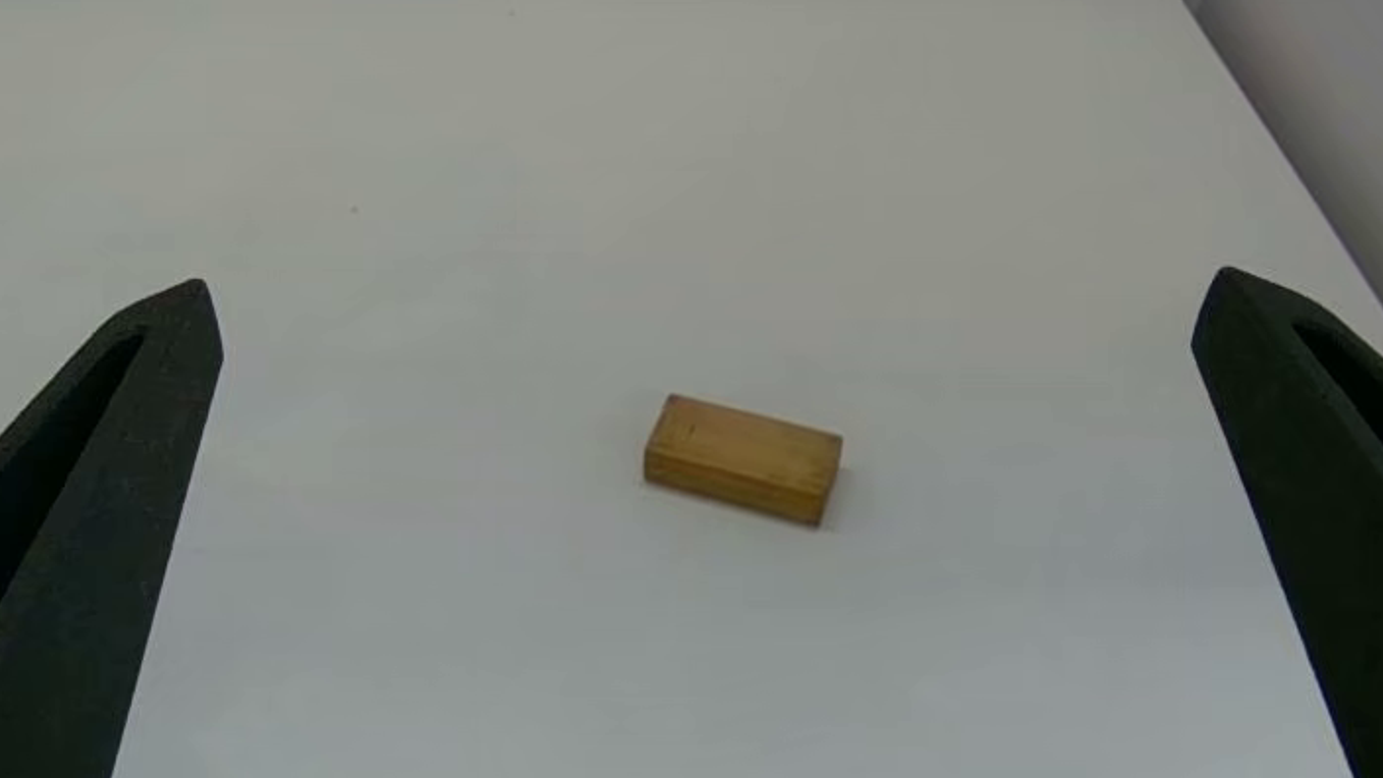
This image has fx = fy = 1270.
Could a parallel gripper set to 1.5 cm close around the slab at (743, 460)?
No
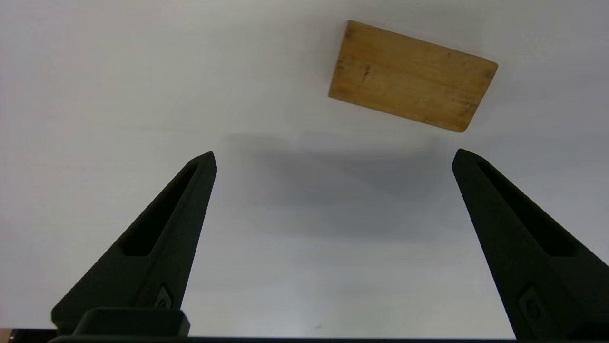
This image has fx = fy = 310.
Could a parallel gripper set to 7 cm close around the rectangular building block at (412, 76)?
Yes
